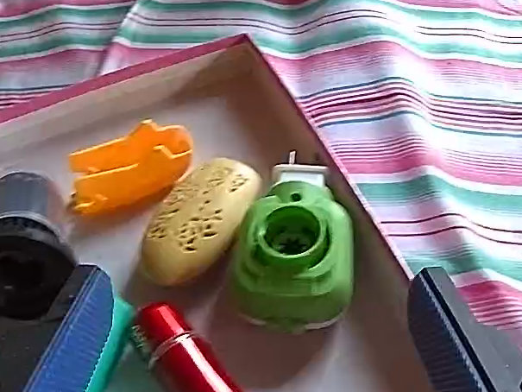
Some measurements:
To tow the black-ended cylinder at (17, 259) over to the orange clip, which way should the robot drag it, left or right? right
In the camera image, is it false that the orange clip isn't on the green round housing's left? yes
Suppose the frame were flipped horizontally; would the red cylinder at (198, 377) then be leftward of the black-ended cylinder at (17, 259)? yes
Suppose the robot spins its wrist half a turn around the camera's viewing axis. Would the green round housing then appear right or left of the red cylinder at (198, 377)? left
